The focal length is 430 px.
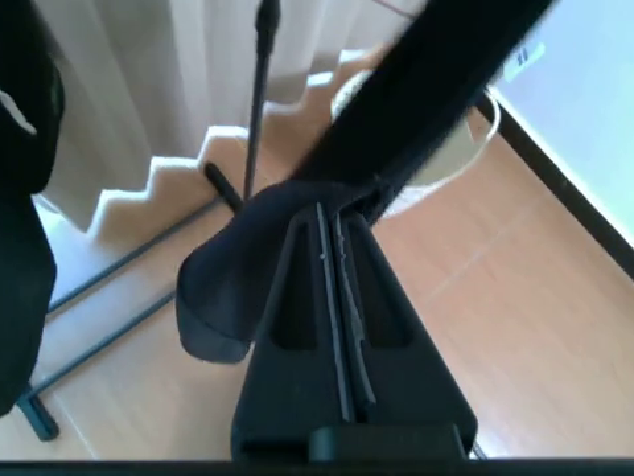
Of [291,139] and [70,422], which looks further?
[291,139]

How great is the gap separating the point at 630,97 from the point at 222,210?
1.187 m

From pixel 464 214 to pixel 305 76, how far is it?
0.700 meters

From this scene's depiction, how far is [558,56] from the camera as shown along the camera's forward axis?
1278mm

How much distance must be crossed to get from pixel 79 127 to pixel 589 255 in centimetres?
160.9

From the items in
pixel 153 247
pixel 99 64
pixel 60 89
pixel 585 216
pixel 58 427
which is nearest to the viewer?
pixel 60 89

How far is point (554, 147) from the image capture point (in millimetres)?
1466

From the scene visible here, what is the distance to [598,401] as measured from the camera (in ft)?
4.425

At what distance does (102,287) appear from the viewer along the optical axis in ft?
3.920

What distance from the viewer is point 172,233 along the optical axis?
4.200ft

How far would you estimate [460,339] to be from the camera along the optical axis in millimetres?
1336

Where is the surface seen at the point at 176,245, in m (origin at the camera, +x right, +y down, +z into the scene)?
(-0.425, 0.021, 1.275)

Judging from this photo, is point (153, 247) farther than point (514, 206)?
No

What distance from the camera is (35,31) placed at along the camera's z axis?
1.853 ft

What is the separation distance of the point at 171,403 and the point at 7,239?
0.760 metres

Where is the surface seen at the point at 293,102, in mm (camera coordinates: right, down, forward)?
(-84, -471, 1491)

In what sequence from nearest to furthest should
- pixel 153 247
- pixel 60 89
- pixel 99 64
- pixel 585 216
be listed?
pixel 60 89, pixel 99 64, pixel 153 247, pixel 585 216

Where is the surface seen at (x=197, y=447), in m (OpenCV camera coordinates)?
(-0.316, 0.551, 1.112)

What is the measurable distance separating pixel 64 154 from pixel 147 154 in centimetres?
29.8

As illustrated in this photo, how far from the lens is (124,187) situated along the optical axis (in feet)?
4.076

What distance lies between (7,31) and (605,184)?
5.161ft

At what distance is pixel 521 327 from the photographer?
1384 millimetres

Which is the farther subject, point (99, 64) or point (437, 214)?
point (437, 214)
